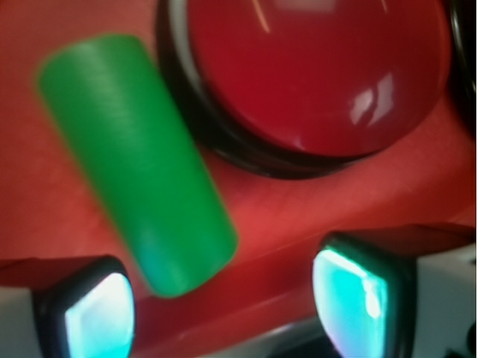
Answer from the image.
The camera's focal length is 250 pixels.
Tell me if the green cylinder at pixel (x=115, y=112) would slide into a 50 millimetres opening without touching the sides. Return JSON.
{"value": true}
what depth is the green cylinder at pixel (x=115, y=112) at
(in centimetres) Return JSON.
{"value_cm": 5.2}
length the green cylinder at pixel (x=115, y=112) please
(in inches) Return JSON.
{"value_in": 2.3}
